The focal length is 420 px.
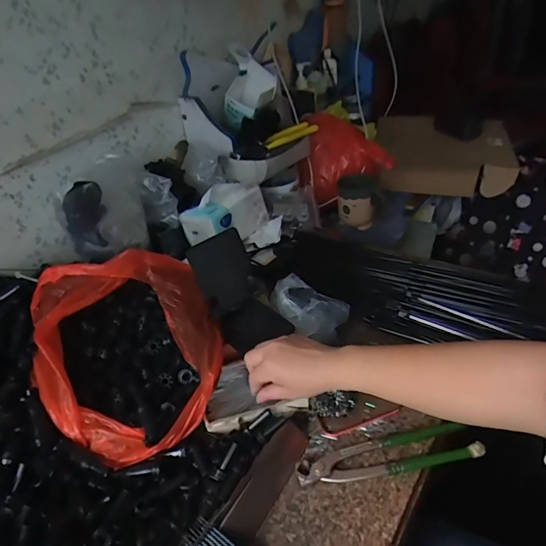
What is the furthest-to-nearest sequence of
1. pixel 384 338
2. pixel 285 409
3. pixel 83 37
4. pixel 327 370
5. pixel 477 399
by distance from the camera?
pixel 83 37 > pixel 384 338 > pixel 285 409 > pixel 327 370 > pixel 477 399

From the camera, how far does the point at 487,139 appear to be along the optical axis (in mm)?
1065

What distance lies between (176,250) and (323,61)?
756 millimetres

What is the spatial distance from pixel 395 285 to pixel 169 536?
433mm

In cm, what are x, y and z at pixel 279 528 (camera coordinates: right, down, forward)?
(0.6, 25.4, 42.1)

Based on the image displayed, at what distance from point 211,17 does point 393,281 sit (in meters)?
0.670

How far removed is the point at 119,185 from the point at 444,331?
54.7cm

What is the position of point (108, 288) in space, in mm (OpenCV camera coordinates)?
(-218, 21, 559)

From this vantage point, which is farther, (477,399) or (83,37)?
(83,37)

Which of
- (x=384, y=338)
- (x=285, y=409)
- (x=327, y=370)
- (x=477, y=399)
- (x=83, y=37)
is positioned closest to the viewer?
(x=477, y=399)

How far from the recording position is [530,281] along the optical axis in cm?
128.8

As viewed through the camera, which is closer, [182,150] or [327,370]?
[327,370]

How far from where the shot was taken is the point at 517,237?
1.273 meters

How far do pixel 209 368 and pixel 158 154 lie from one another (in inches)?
21.64

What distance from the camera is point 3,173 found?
649 mm

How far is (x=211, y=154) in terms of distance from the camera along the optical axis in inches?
32.23

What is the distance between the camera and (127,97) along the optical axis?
0.785 metres

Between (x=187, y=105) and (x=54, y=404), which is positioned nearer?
(x=54, y=404)

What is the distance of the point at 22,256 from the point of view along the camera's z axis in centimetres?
70.5

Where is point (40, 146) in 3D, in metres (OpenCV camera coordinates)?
(-0.374, -0.204, 0.680)

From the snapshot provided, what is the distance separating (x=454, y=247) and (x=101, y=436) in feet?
3.970

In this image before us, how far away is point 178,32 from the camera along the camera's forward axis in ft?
2.759

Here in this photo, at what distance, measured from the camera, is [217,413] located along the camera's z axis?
1.675 feet
